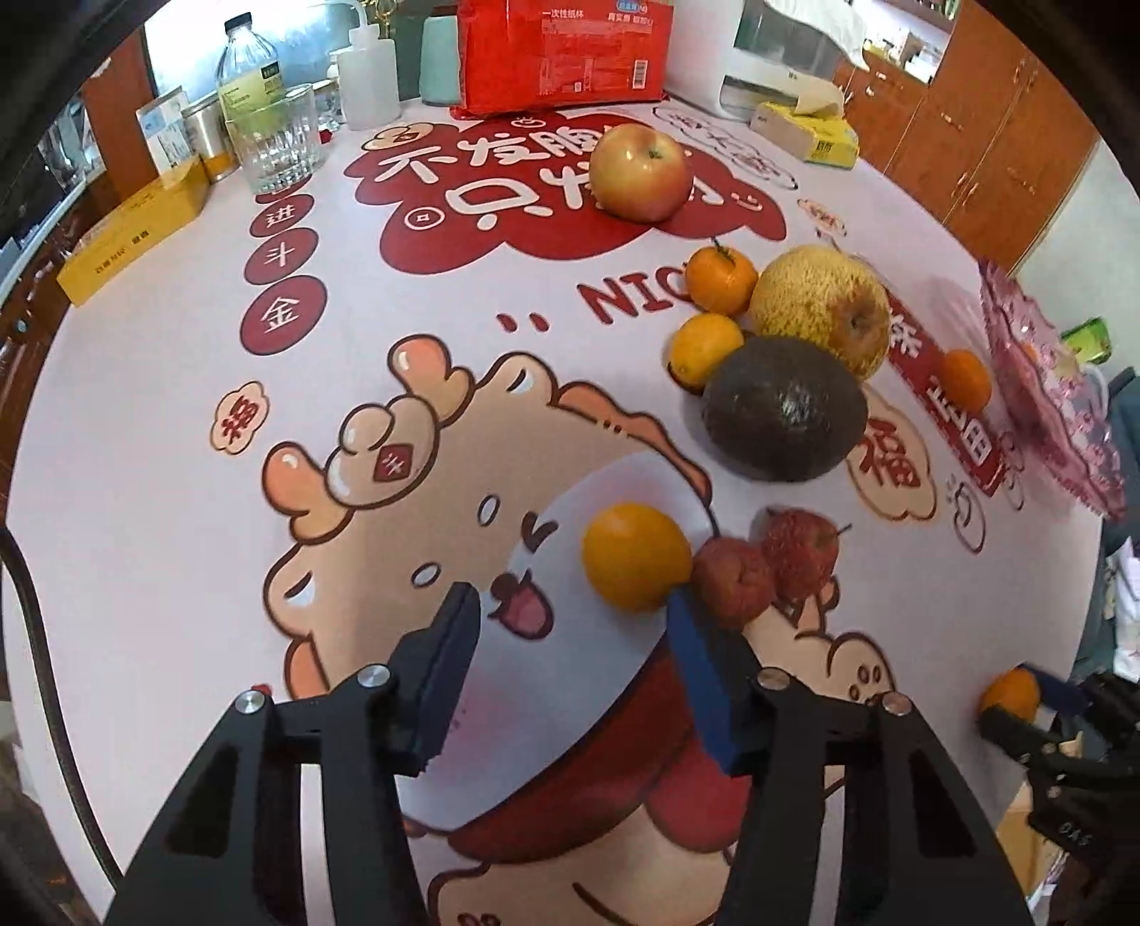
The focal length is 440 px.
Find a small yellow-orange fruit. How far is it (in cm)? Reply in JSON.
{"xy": [635, 556], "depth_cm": 11.7}
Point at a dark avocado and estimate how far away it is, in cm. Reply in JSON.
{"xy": [784, 410], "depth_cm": 13.0}
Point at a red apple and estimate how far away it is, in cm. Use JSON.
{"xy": [642, 175], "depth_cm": 20.5}
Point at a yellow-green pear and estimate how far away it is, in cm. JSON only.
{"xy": [820, 307], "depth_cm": 14.5}
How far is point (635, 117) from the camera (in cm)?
35.6
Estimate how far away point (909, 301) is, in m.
0.26
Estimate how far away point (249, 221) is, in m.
0.23
